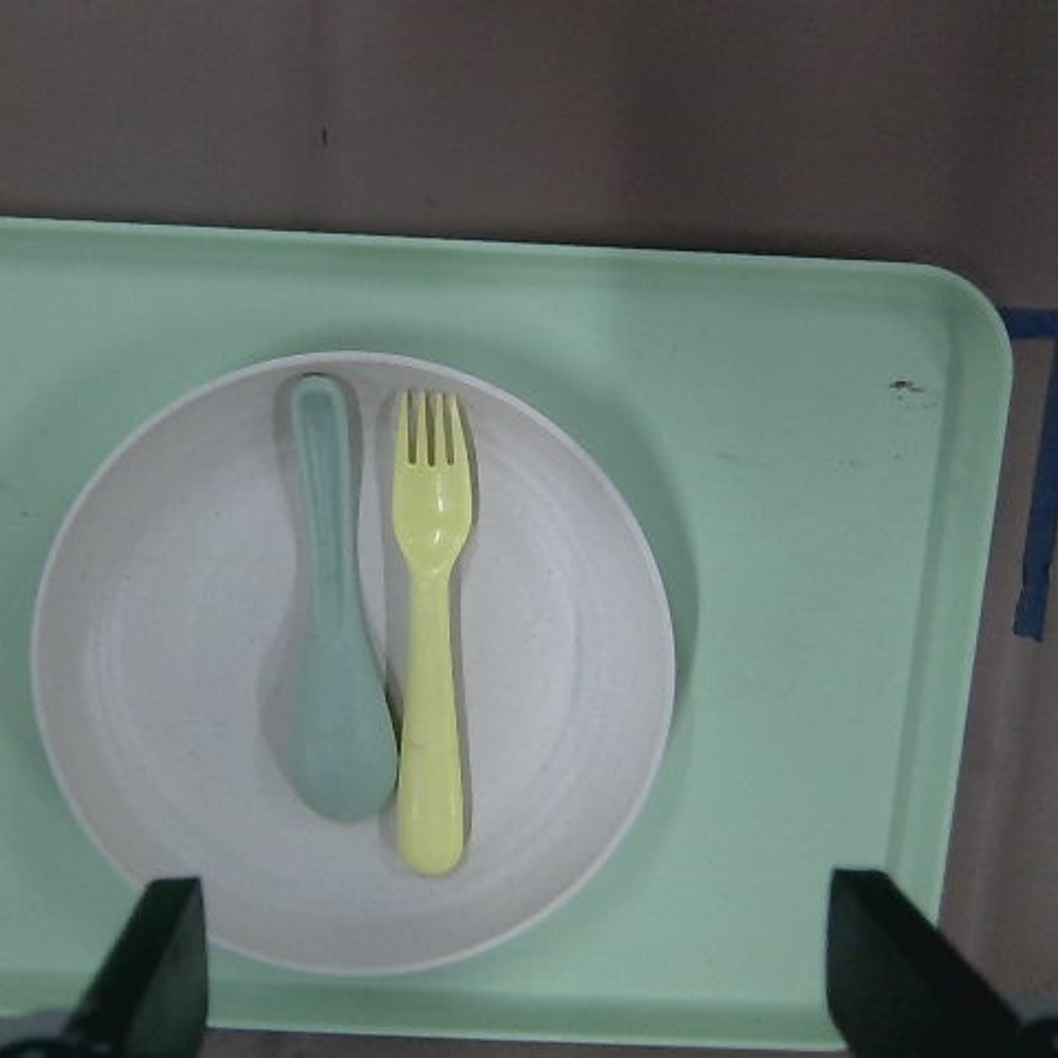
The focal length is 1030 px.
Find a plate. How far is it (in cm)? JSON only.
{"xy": [168, 618], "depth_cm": 33.8}
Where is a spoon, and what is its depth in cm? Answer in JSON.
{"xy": [344, 737], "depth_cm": 34.3}
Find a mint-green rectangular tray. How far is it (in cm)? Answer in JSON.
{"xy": [794, 417], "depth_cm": 33.4}
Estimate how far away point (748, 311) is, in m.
0.328
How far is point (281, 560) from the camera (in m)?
0.336
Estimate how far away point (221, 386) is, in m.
0.305
